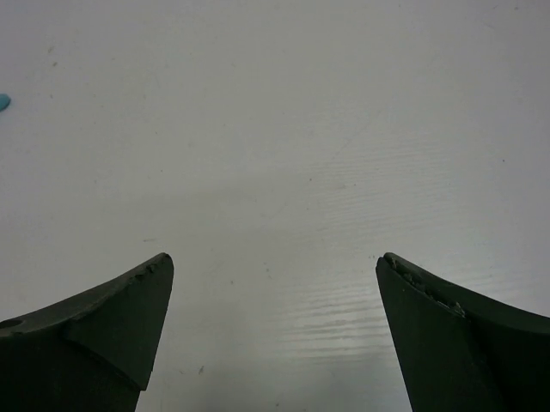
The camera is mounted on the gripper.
- Say whether the blue plug @ (3, 101) is left of the gripper. (Y/N)
- Y
- how far forward along the gripper's pointing direction is the blue plug @ (3, 101) relative to the finger tips
- 23.2 cm or so.
